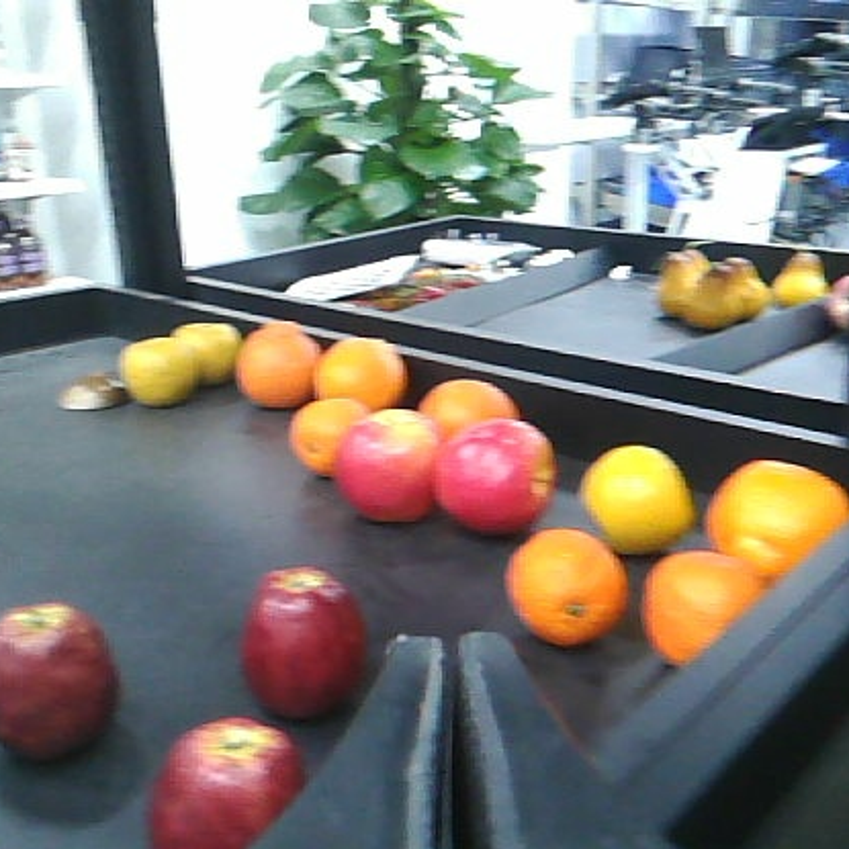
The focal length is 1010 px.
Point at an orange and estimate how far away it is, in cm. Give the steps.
Pixel: (567, 584)
Opposite edges: (528, 541), (607, 632)
Size in pixels = √((607 − 528)² + (632 − 541)²) = 121 px
True size ≈ 7.6 cm
Distance = focal length × true size / size in pixels = 1010 × 7.6 / 121 = 63.4 cm
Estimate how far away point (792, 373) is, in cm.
121.4
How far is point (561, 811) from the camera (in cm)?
8.0
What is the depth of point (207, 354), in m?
1.187
